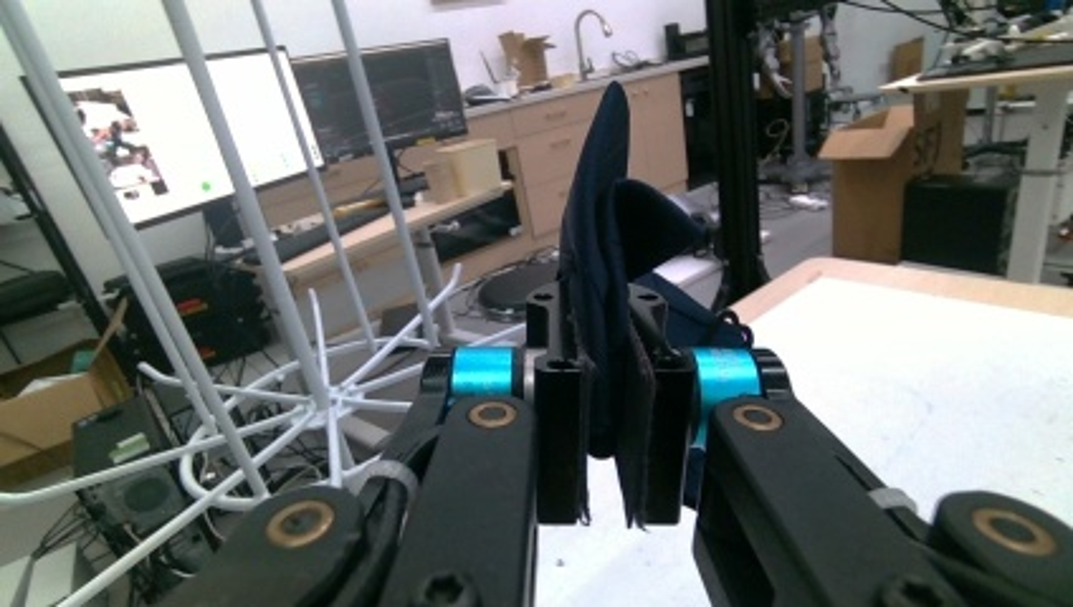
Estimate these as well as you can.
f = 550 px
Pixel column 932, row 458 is 0 cm above the table.
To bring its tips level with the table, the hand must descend 25 cm.
